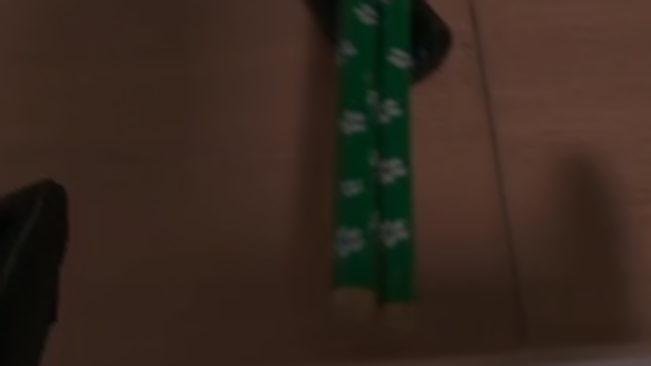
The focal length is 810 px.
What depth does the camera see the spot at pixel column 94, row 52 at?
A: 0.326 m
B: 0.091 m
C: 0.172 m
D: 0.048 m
C
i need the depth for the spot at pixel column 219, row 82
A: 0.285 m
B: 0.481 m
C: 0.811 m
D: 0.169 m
D
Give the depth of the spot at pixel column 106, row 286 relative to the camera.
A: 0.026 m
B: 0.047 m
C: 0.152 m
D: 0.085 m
C
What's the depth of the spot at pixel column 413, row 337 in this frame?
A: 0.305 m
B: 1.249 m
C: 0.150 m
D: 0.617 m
C
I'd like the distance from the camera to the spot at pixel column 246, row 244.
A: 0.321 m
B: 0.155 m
B
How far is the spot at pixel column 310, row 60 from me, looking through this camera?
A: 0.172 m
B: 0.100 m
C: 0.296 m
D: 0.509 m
A
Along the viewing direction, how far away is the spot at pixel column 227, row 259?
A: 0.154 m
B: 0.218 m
A
